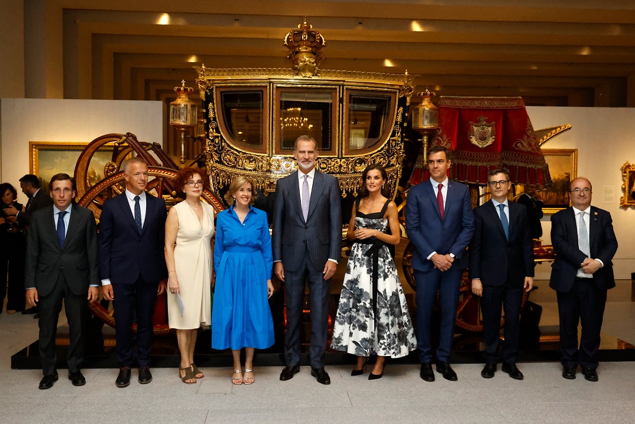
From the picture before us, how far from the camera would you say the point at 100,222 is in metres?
3.46

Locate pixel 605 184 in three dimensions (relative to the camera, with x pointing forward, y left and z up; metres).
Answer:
(8.05, -4.35, 0.42)

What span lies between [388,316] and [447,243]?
25.3 inches

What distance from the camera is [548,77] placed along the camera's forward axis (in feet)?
43.9

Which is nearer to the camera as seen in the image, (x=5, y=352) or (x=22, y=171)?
(x=5, y=352)

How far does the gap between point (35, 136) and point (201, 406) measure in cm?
550

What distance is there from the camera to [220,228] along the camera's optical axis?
138 inches

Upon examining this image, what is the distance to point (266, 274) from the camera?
3.56 metres

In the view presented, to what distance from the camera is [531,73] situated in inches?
498

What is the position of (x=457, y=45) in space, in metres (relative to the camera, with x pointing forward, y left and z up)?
(10.36, -2.73, 3.24)

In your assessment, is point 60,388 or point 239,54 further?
point 239,54

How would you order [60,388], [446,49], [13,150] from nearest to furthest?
[60,388] → [13,150] → [446,49]

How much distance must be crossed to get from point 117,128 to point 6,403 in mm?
4826

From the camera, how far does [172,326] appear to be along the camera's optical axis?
11.5 ft

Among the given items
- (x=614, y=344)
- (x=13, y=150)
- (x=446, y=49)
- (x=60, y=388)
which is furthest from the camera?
(x=446, y=49)

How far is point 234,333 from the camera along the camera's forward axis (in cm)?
345

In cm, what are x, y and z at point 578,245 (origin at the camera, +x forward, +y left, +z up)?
(365, -179, -23)

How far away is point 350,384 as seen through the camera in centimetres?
356

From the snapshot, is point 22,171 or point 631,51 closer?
point 22,171

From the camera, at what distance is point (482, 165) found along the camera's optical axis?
4.56 meters

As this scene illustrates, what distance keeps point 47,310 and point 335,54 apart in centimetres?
830

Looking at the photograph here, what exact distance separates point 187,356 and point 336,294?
274cm

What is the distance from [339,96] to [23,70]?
585 centimetres
